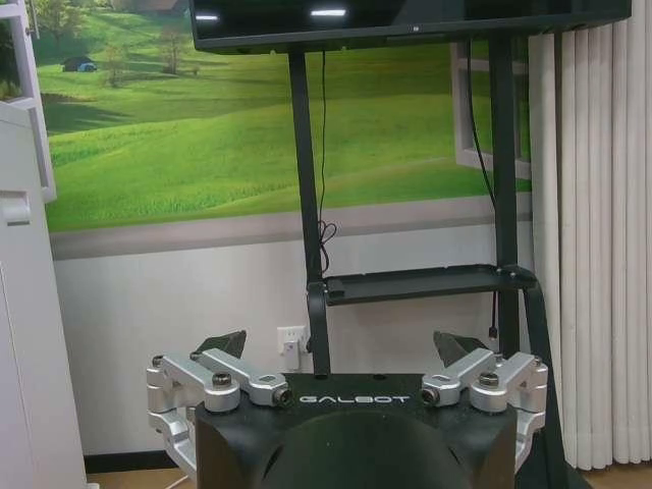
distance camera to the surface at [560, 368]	106.2 cm
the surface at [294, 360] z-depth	118.2 cm
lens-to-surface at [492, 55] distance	100.3 cm
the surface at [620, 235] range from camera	102.0 cm
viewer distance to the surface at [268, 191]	115.8 cm
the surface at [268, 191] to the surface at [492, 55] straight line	68.8 cm
